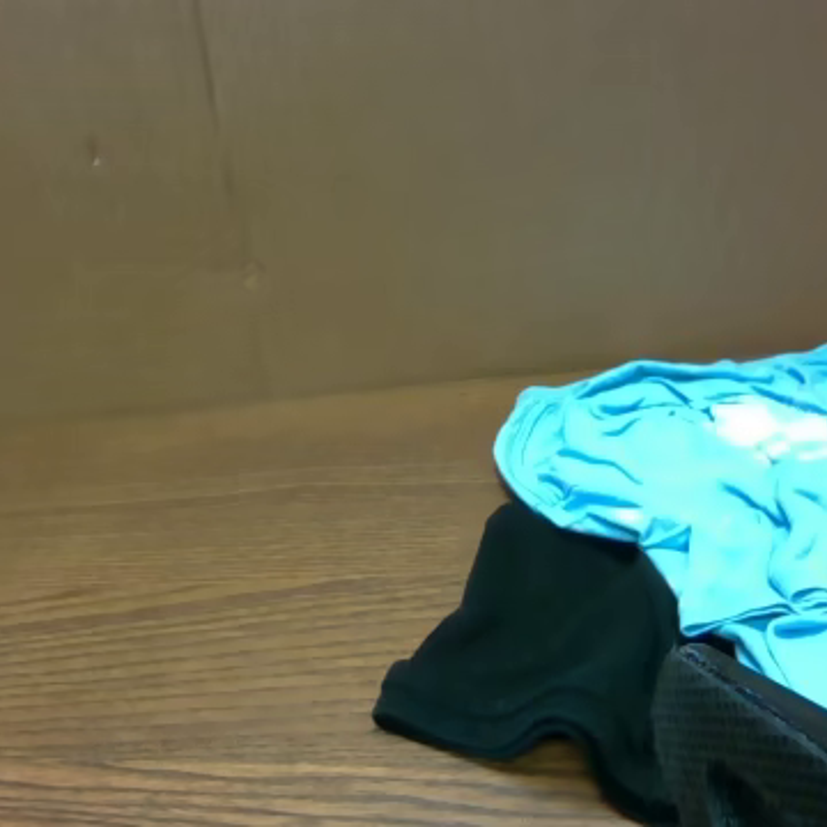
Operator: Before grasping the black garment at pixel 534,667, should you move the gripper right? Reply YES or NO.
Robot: YES
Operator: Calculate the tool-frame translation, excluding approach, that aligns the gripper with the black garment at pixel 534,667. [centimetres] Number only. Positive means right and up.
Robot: (10.0, -16.9)
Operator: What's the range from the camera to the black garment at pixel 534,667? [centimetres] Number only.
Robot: 32.9
